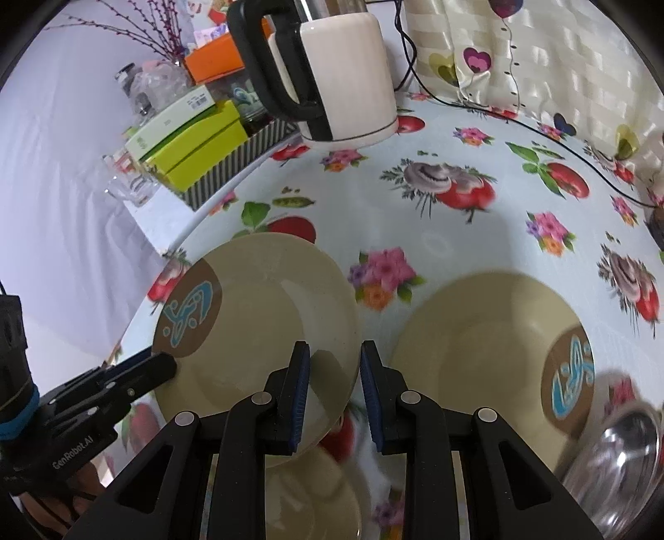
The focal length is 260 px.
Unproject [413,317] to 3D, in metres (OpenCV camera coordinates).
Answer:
(0.052, 0.022, 0.154)

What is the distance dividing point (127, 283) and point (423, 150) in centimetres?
114.1

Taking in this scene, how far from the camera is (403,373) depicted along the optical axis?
14.1 cm

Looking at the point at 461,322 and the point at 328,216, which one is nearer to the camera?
the point at 461,322

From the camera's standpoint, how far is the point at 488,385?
0.13 metres

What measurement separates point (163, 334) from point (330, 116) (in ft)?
0.93

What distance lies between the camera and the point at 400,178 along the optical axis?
0.24 m

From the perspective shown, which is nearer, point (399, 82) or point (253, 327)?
point (253, 327)

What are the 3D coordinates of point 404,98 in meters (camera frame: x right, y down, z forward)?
(0.131, -0.330, 0.357)

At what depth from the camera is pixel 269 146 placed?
363 mm

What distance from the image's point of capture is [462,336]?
5.76 inches

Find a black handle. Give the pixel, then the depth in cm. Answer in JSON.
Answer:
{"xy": [299, 111], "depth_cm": 22.6}

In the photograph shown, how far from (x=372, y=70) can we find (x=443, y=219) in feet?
0.64

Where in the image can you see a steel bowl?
(614, 465)

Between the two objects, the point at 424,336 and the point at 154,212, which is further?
the point at 154,212

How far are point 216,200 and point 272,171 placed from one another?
0.303 ft

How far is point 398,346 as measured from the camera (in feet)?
0.48

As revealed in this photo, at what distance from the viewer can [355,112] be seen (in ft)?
0.84

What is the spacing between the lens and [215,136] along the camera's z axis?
0.32 meters
